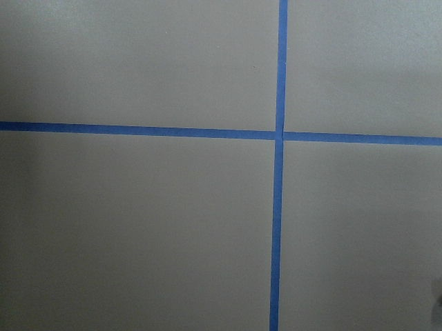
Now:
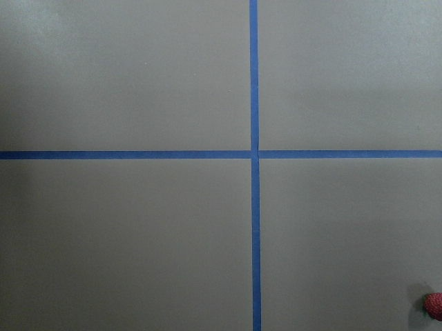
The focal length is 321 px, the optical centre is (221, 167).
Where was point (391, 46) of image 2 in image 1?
[431, 25]
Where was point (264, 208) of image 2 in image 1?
[286, 193]
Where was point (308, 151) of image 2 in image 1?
[336, 134]
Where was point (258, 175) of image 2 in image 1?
[282, 158]
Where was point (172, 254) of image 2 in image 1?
[187, 237]
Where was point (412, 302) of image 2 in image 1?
[436, 297]
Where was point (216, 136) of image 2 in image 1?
[239, 115]
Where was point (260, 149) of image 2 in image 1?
[285, 130]
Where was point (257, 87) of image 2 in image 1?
[285, 63]
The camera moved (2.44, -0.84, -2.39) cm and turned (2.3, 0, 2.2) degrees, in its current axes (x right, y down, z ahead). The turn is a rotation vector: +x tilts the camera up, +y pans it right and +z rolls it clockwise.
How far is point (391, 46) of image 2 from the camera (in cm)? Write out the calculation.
Same point in image 1: (431, 25)
Lens distortion: small
Without the rotation = (431, 25) rotated by (-2.3, 0, -2.2) degrees = (422, 32)
Shift in x = 422 - 391 = 31 px
Pixels from centre = 422 - 221 = 201 px
Depth = (focal length × move right - pixels from centre × move ahead) / shift = (321 × 2.44 - 201 × (-2.39)) / 31 = (783.24 - (-480.39)) / 31 = 1263.63 / 31 = 40.8 cm
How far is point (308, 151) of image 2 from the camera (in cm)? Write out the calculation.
Same point in image 1: (336, 134)
Lens distortion: small
Without the rotation = (336, 134) rotated by (-2.3, 0, -2.2) degrees = (334, 143)
Shift in x = 334 - 308 = 26 px
Pixels from centre = 334 - 221 = 113 px
Depth = (focal length × move right - pixels from centre × move ahead) / shift = (321 × 2.44 - 113 × (-2.39)) / 26 = (783.24 - (-270.07)) / 26 = 1053.31 / 26 = 40.5 cm
